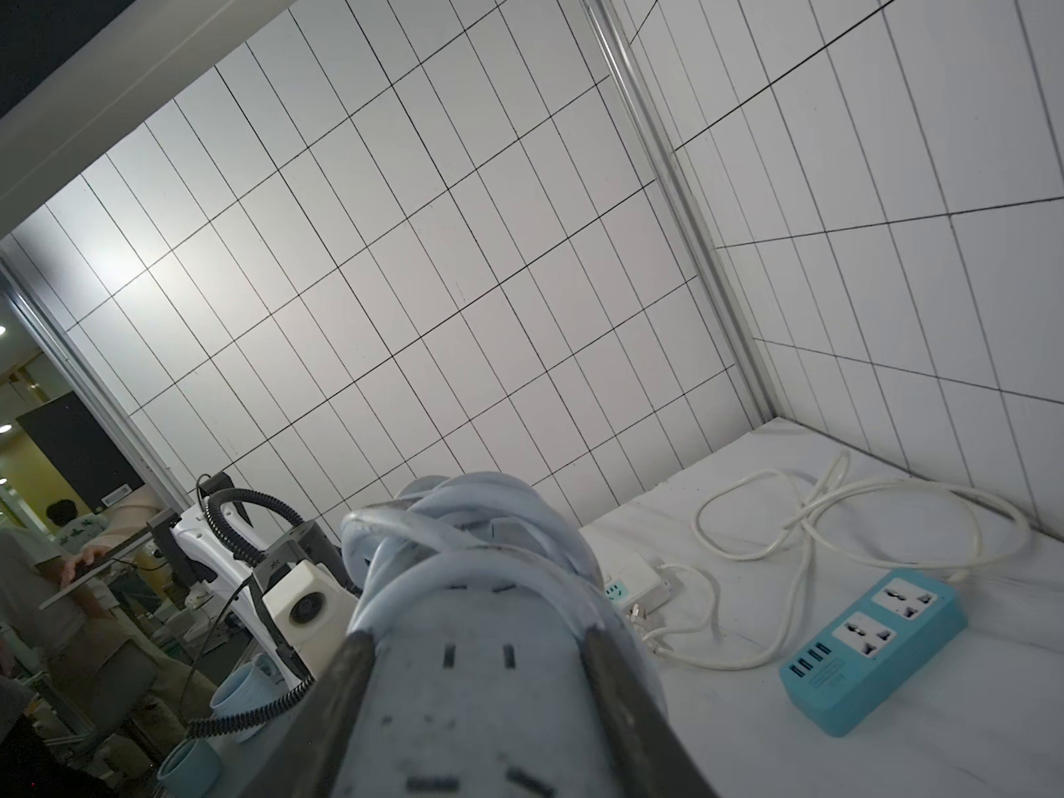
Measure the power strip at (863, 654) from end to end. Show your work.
Actual size ~ 16.6 cm
Edge pixels: (801, 710), (944, 583)
Size in the image = sqrt((944 - 801)**2 + (710 - 583)**2) = 191 px
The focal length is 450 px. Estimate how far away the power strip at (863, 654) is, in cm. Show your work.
Distance from the camera = focal length * actual size / size in the image = 450 * 16.6 / 191 = 39.1 cm
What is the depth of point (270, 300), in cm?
77.5
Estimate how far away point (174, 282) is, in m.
0.77
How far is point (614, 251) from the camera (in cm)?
76.1
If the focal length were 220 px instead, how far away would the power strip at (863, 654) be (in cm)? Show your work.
Distance from the camera = focal length * actual size / size in the image = 220 * 16.6 / 191 = 19.1 cm
